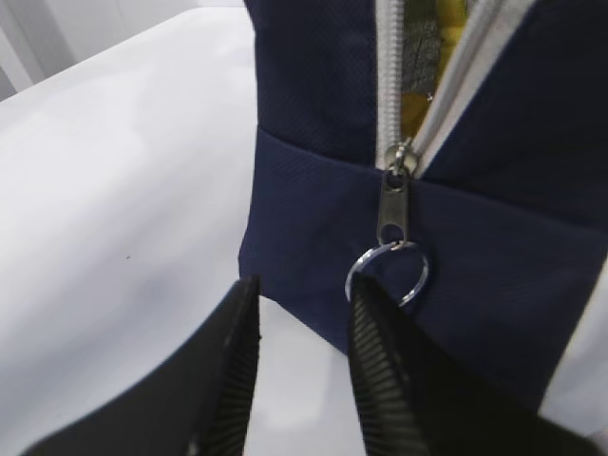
The spot at pixel (x=543, y=323) and the spot at pixel (x=373, y=370): which one is nearer to the camera? Answer in a sentence.
Answer:
Of the spot at pixel (x=543, y=323) and the spot at pixel (x=373, y=370), the one in front from the camera's view is the spot at pixel (x=373, y=370).
What depth does the camera see the spot at pixel (x=165, y=206) at, in inches? Answer in a sentence.
Answer:
Looking through the camera, the spot at pixel (x=165, y=206) is about 12.3 in away.
The spot at pixel (x=492, y=397) and the spot at pixel (x=372, y=183): which is further from the camera? Answer in a sentence.
Answer:
Seen from the camera, of the spot at pixel (x=492, y=397) and the spot at pixel (x=372, y=183) the further one is the spot at pixel (x=372, y=183).
What is the depth value of the spot at pixel (x=265, y=153), in inches? Answer in a sentence.
Answer:
From the lens, the spot at pixel (x=265, y=153) is about 5.9 in away.
What's the straight distance from the spot at pixel (x=543, y=323) over to the spot at pixel (x=492, y=397), in inches? Answer in a sentence.
Answer:
The distance separating the spot at pixel (x=543, y=323) and the spot at pixel (x=492, y=397) is roughly 3.2 in.
